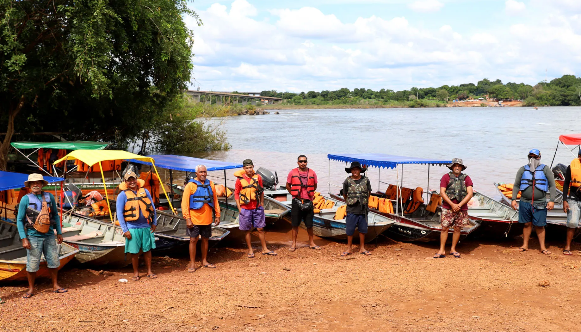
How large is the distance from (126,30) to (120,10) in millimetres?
1070

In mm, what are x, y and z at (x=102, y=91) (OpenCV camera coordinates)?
(-5390, -2132, 14904)

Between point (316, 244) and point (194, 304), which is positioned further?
point (316, 244)

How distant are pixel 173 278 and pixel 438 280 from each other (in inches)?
151

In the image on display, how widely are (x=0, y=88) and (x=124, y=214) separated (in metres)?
10.9

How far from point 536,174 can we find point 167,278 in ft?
19.8

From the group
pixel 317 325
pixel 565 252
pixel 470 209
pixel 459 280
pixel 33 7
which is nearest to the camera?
pixel 317 325

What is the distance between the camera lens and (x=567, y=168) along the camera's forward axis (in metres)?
8.81

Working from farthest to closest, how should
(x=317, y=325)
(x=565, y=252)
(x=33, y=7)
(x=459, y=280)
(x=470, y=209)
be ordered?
(x=33, y=7) > (x=470, y=209) > (x=565, y=252) > (x=459, y=280) > (x=317, y=325)

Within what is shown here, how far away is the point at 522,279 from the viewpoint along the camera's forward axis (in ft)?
25.0

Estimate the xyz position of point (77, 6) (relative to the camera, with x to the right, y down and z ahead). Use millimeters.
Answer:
(-5765, -4298, 13972)

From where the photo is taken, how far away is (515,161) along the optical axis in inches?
1152

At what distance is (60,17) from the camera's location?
50.8 feet

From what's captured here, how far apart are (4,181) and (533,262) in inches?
336

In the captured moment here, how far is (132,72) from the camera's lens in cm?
1809

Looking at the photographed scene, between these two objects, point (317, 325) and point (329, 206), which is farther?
point (329, 206)

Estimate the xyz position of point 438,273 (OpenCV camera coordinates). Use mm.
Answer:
(2189, 1592, 7902)

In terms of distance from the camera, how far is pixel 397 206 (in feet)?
35.7

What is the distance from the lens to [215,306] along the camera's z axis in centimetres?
649

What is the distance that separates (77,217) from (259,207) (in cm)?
393

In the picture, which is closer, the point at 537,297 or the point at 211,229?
the point at 537,297

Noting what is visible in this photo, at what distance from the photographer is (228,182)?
22.4 m

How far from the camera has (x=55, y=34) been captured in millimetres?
15886
